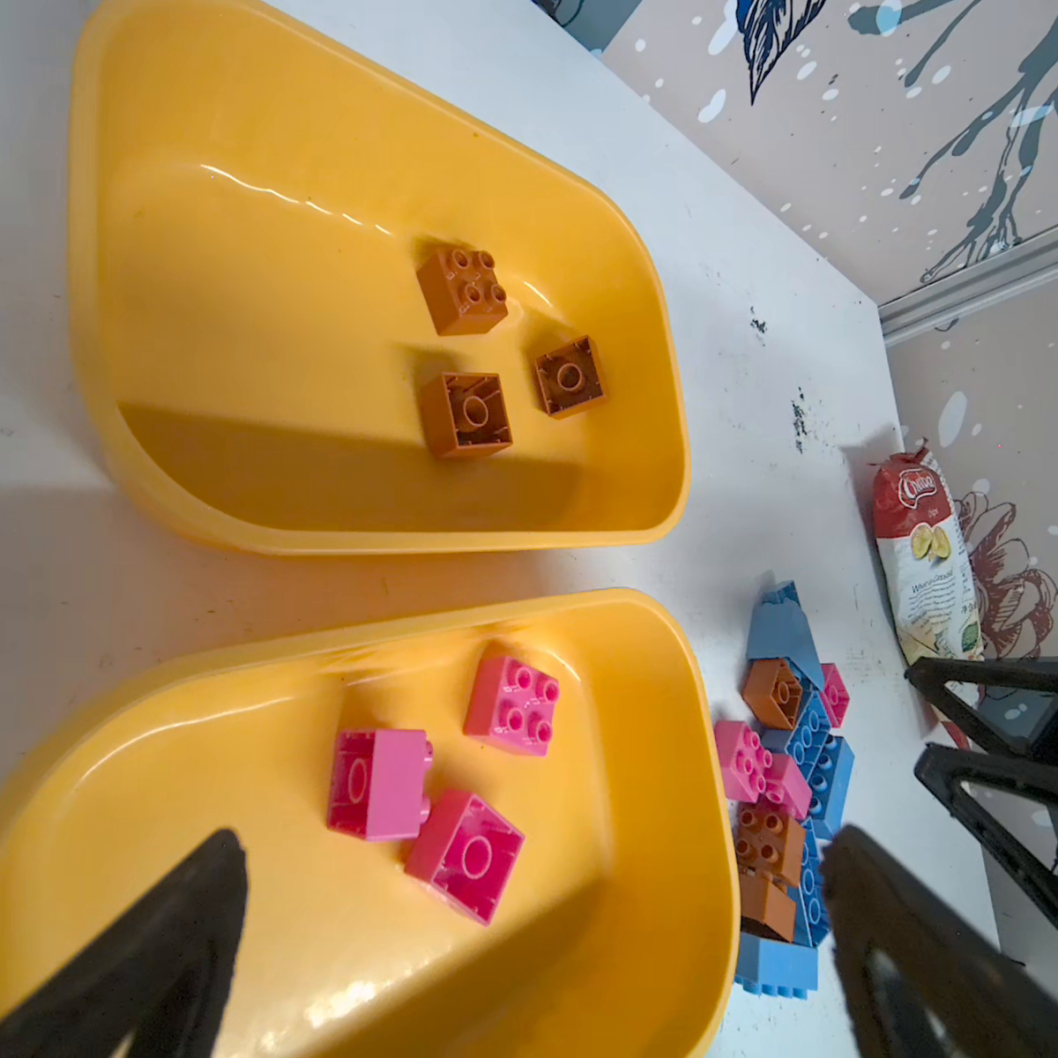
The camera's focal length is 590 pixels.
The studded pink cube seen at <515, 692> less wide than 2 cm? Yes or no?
No.

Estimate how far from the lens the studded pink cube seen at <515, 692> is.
25.0 cm.

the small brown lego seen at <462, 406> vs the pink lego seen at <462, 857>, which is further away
The small brown lego.

